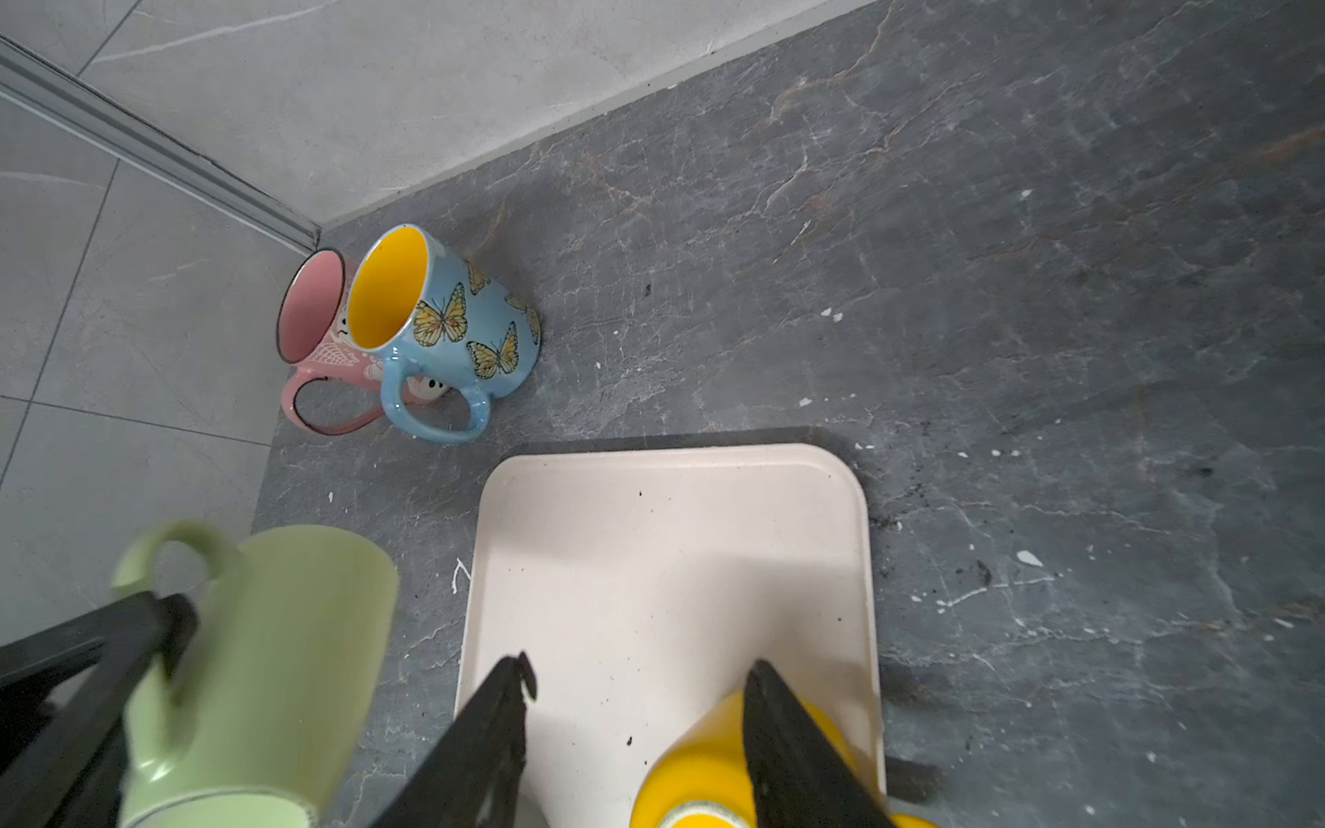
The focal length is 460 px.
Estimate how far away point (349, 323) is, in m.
0.318
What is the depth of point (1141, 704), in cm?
18.8
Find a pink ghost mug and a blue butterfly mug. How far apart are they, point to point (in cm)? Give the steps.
Pink ghost mug: pixel (319, 288), depth ≈ 37.5 cm
Blue butterfly mug: pixel (444, 326), depth ≈ 30.3 cm
Difference across the image ≈ 13.5 cm
Depth difference = 37.5 − 30.3 = 7.2 cm
Straight-line distance = √(difference across the image² + depth difference²) = √(13.5² + 7.2²) = 15.3 cm
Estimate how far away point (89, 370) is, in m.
0.493
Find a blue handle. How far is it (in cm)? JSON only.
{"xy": [397, 369], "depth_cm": 30.3}
